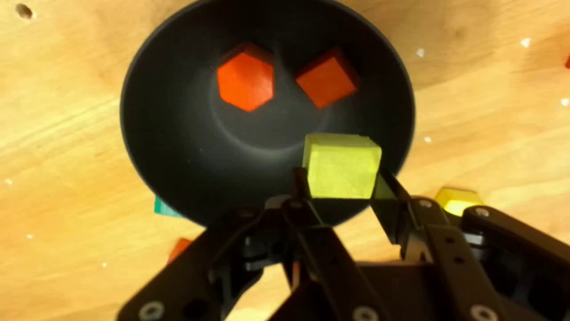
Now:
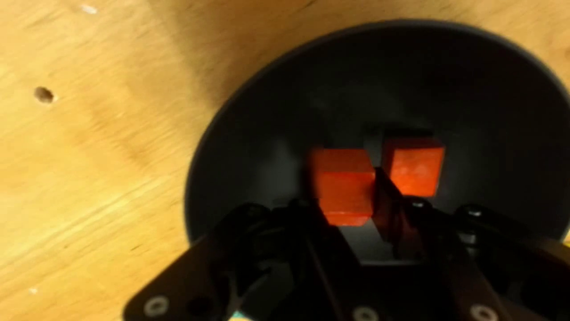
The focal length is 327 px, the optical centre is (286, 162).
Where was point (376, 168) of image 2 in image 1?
moved
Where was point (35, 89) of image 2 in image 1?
[16, 5]
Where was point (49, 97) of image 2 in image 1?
[28, 14]
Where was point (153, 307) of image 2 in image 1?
on the gripper
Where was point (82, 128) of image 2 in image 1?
[56, 45]
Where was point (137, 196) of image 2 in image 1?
[103, 110]
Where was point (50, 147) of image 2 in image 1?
[27, 58]
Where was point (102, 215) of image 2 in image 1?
[72, 123]
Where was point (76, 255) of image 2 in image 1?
[48, 155]
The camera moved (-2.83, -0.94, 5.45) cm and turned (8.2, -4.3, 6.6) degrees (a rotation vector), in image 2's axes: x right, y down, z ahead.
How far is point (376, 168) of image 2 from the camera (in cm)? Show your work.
Same point in image 1: it moved, so can't triangulate
Depth by eye ≈ 16.4 cm
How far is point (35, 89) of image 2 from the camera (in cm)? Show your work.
Same point in image 1: (16, 5)
Lens distortion: small
With the camera's turn undone = (16, 5) rotated by (-8.2, 4.3, -6.6) degrees = (54, 93)
Disparity in x = 54 − 35 = 19 px
Pixels from centre = 54 − 286 = -232 px
Depth = (focal length × move right − pixels from centre × move ahead) ÷ disparity = (327 × (-2.83) − (-232) × 5.45) ÷ 19 = (-925.41 − (-1264.4)) ÷ 19 = 338.99 ÷ 19 = 17.8 cm
